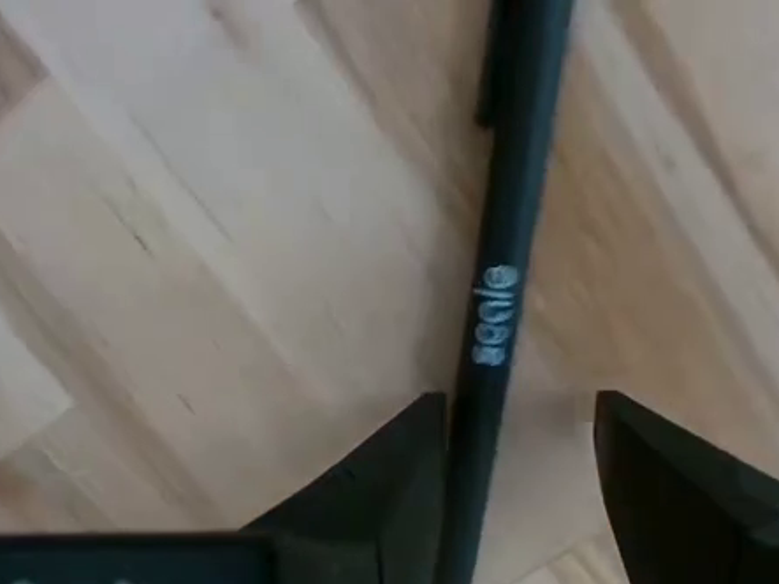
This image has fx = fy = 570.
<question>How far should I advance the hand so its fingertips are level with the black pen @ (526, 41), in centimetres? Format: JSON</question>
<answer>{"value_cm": 1.0}</answer>
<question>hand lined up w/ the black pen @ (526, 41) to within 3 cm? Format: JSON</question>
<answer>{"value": false}</answer>
